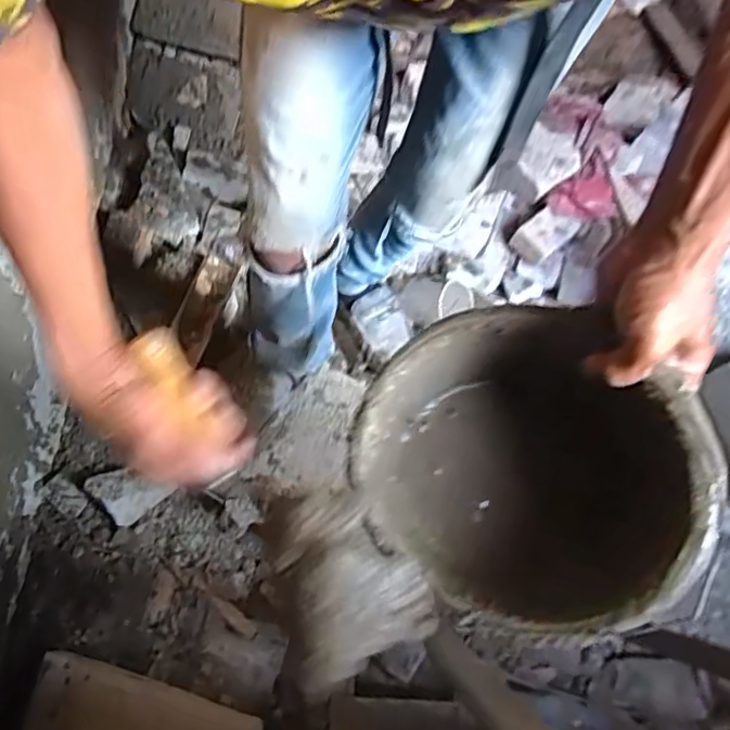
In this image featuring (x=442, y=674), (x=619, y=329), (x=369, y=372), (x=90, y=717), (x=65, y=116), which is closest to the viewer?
(x=65, y=116)

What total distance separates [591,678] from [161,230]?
3.581ft

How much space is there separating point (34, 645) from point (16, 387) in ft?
1.347

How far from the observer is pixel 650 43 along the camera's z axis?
64.18 inches

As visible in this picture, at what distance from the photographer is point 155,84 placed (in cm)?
127.5

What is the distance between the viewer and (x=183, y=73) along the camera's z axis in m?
1.299

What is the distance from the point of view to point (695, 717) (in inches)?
40.22

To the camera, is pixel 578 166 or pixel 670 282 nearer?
pixel 670 282

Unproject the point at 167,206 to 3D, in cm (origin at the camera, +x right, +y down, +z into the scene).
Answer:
(-39.2, -30.0, 115.0)

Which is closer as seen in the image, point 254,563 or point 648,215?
point 648,215

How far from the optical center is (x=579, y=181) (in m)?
1.337

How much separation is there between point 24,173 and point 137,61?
106.5 centimetres

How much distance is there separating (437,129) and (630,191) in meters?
0.775

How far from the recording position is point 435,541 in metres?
0.558

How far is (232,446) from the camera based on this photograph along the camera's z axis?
439mm

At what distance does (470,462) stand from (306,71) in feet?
1.207

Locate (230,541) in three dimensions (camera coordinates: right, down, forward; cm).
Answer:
(-24.1, 31.1, 100.3)

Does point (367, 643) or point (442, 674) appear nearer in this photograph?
point (367, 643)

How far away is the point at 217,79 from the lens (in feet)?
4.337

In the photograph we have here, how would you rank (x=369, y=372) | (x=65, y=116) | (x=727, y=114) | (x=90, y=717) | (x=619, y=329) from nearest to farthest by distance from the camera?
(x=65, y=116), (x=727, y=114), (x=619, y=329), (x=90, y=717), (x=369, y=372)

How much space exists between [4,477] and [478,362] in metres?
0.672

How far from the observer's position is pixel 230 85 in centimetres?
133.3

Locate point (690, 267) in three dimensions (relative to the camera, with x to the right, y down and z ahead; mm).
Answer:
(187, -54, 432)
